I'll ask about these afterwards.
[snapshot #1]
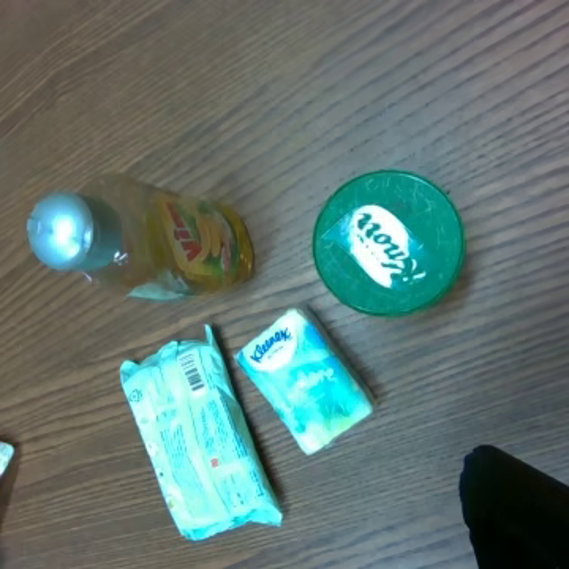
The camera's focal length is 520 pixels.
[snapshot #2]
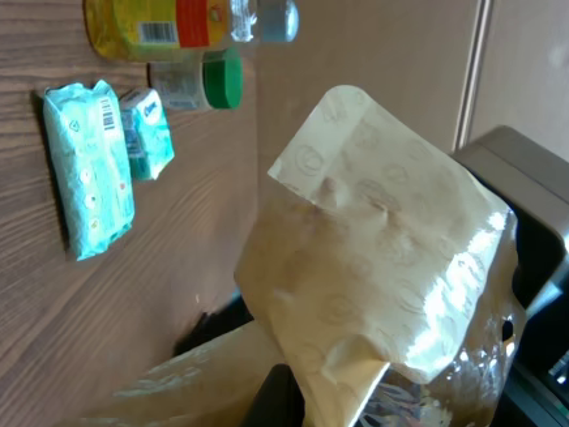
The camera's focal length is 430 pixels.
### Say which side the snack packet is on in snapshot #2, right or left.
left

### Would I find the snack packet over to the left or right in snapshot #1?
left

